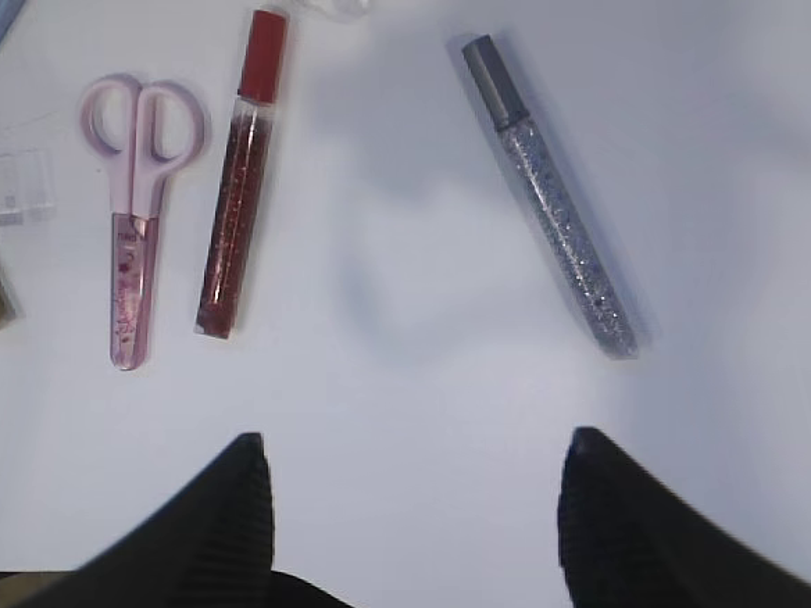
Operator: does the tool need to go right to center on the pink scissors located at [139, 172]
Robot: Nope
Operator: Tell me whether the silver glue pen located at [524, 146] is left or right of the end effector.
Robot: right
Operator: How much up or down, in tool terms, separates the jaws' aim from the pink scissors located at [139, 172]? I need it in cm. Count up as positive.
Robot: +0.7
